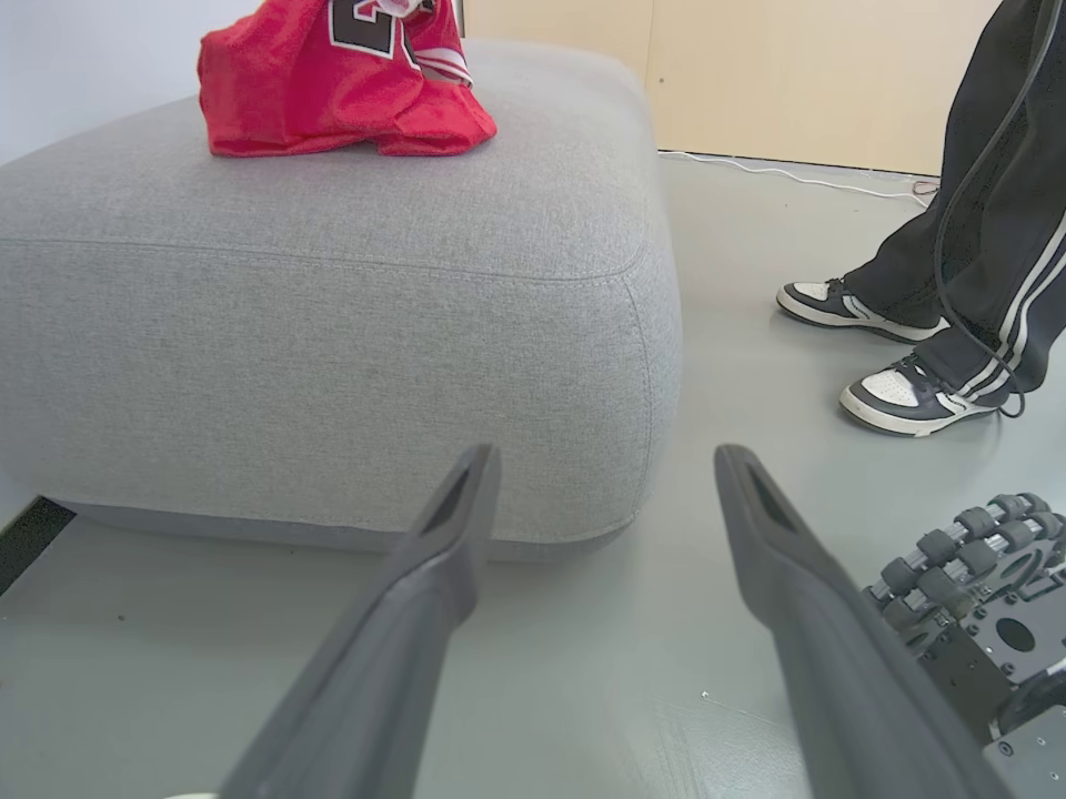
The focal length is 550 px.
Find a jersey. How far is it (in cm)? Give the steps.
Pixel: (340, 77)
Opposite edges: (199, 79), (470, 77)
Apparent size = sqrt((470 - 199)^2 + (79 - 77)^2) = 271 px
True size ≈ 18.9 cm
Depth = focal length * true size / apparent size = 550 * 18.9 / 271 = 38.4 cm
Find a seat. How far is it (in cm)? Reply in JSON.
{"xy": [297, 310], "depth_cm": 32.2}
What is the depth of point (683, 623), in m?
0.501
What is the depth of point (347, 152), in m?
0.375
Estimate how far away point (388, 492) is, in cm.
38.7
